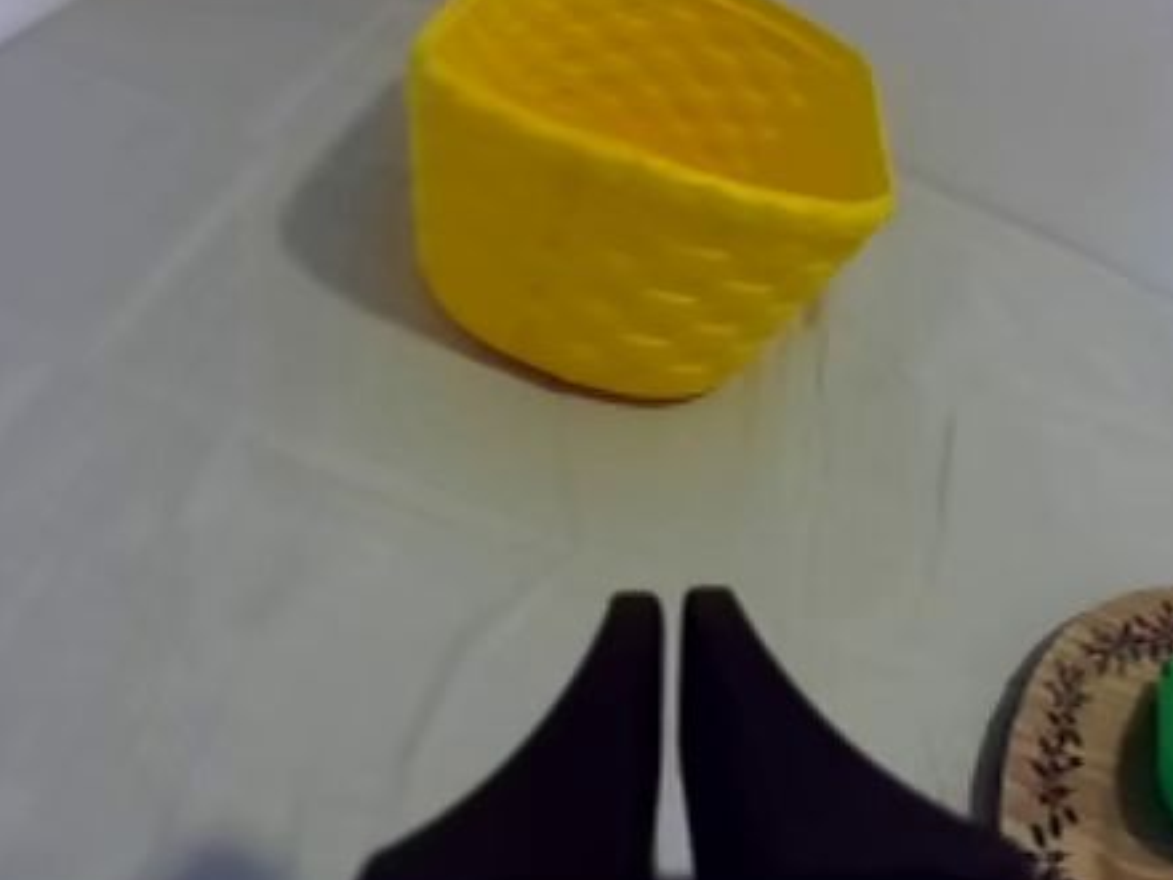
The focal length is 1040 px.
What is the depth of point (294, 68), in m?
0.548
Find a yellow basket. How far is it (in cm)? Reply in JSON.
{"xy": [654, 185], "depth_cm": 33.9}
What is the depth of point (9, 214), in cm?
39.8
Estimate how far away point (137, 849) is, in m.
0.244
